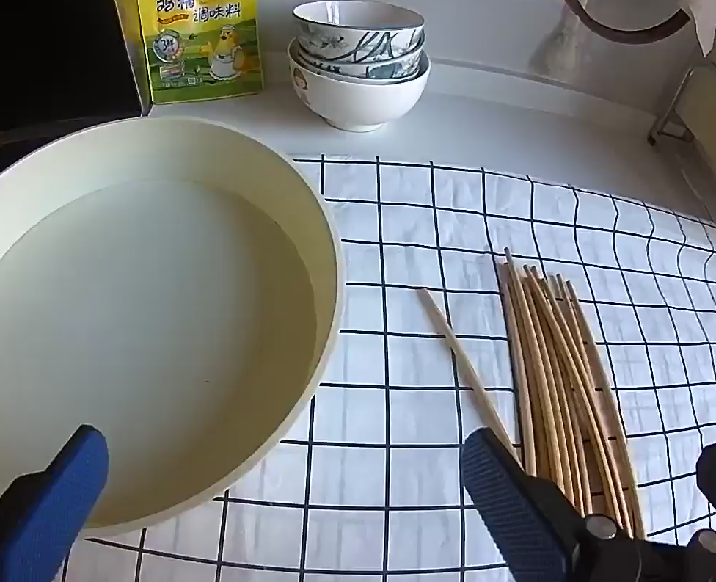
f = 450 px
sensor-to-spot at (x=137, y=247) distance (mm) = 292
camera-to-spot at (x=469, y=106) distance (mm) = 487
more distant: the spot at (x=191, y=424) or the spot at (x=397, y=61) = spot at (x=397, y=61)
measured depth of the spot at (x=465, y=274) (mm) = 345
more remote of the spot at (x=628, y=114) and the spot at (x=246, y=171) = spot at (x=628, y=114)
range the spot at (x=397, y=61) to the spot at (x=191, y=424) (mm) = 317
